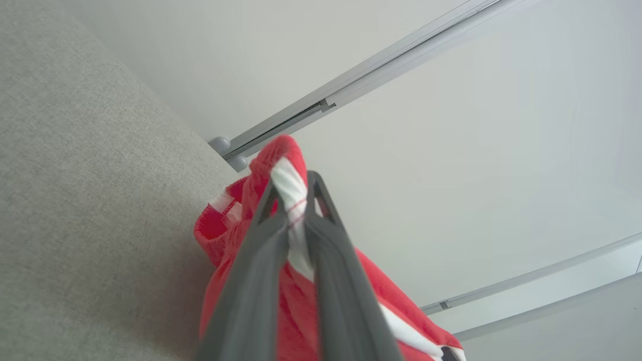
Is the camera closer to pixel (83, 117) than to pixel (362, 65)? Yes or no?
Yes.
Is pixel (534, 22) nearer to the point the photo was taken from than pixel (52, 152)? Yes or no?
No.
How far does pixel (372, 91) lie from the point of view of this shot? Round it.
I'd estimate 62 cm.
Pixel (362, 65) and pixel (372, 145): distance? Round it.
~20 cm
